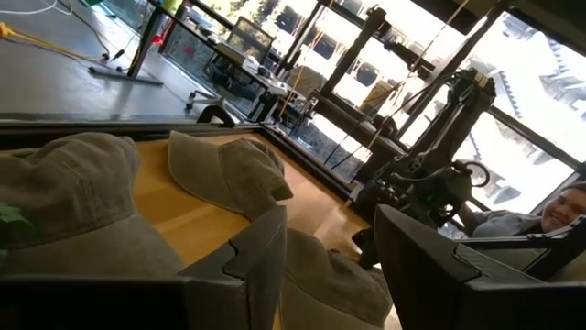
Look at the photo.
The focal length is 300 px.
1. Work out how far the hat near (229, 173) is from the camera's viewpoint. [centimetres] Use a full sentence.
In this image, the depth of the hat near (229, 173) is roughly 44.5cm.
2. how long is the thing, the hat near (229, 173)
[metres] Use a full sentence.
The longest visible dimension of the hat near (229, 173) is 0.202m.
